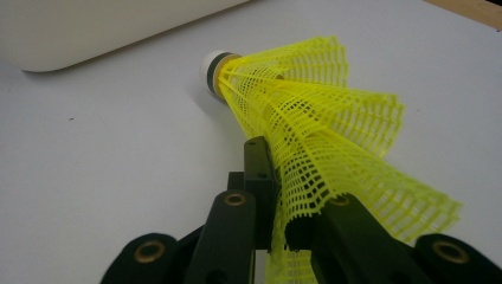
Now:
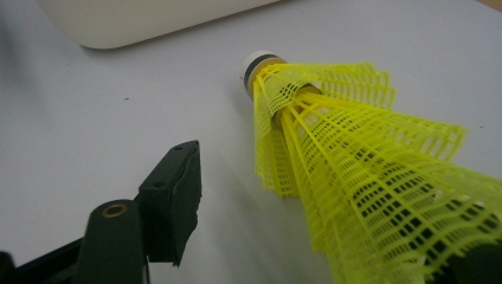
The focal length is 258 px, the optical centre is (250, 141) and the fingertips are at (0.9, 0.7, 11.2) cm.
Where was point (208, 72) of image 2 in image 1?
[166, 80]
